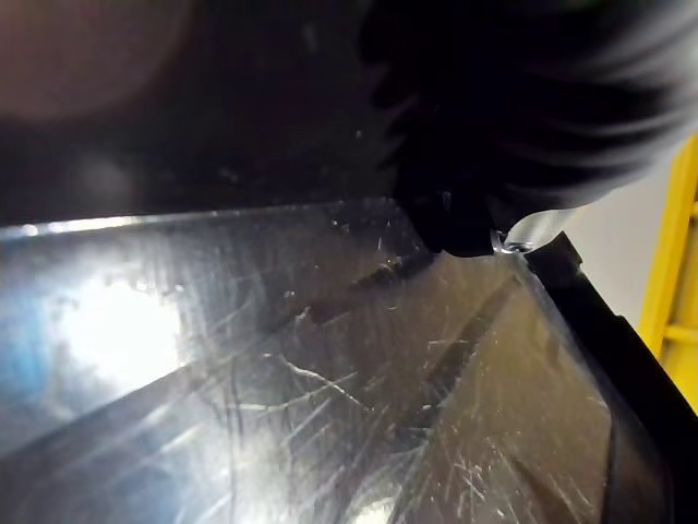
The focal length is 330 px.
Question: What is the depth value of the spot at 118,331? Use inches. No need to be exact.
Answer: 3

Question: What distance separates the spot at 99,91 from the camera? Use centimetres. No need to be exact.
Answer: 8

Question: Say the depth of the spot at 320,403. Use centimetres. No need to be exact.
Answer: 10

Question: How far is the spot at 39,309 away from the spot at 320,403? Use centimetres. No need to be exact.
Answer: 7

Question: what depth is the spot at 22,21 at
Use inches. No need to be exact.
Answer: 3

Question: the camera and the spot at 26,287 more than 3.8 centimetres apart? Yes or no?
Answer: yes

